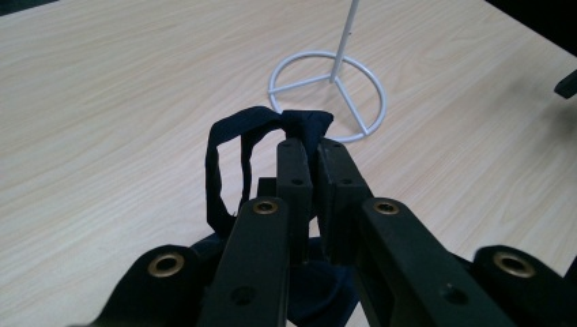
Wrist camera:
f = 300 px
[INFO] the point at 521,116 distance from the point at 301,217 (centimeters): 41.6
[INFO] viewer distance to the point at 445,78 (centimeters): 38.8
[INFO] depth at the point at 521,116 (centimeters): 37.1
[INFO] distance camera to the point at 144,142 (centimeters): 28.8
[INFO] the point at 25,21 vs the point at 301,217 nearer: point at 301,217
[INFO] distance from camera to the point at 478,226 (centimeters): 28.7
